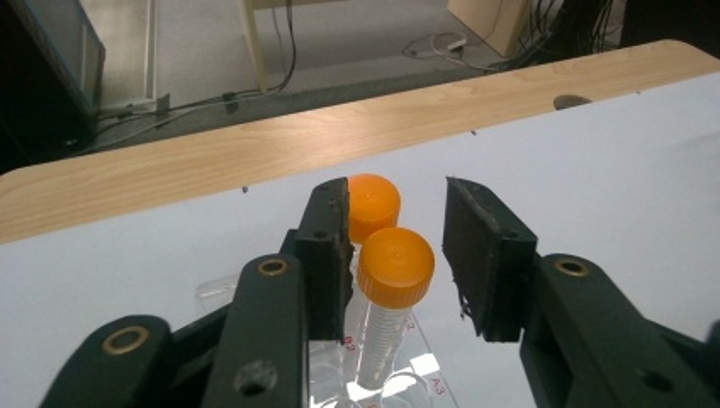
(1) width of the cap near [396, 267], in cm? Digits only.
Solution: 1.8
